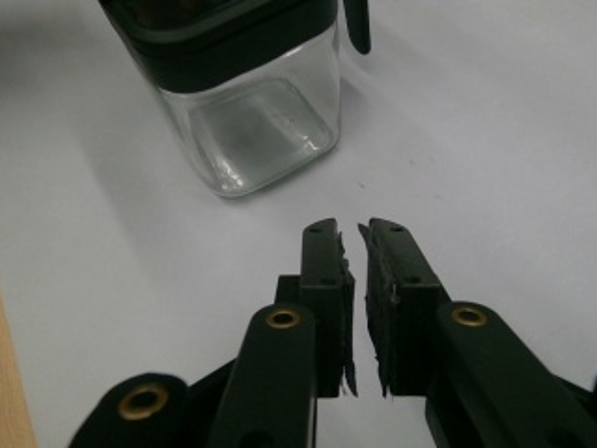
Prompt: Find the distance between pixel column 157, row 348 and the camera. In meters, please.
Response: 0.160 meters.

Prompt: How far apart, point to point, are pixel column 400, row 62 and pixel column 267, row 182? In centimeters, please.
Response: 10.8 centimeters.

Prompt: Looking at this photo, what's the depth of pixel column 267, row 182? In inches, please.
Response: 7.7 inches.

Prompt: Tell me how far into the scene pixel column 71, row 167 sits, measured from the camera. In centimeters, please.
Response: 21.4 centimeters.

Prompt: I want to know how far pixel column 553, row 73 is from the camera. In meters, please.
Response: 0.214 meters.

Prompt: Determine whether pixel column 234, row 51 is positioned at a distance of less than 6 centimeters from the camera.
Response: No.

